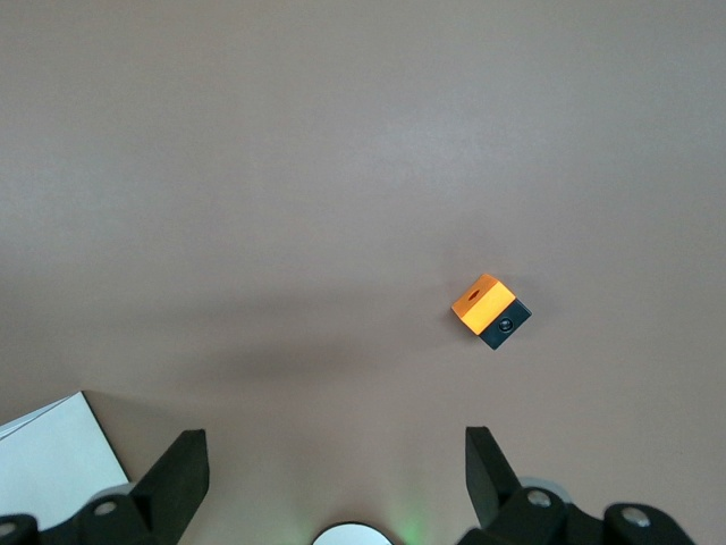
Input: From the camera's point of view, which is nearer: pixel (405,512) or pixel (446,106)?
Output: Pixel (446,106)
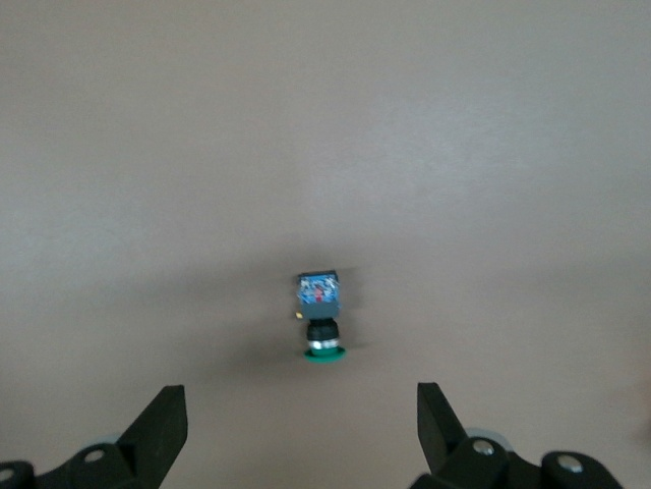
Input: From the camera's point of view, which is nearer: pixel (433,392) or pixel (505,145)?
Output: Pixel (433,392)
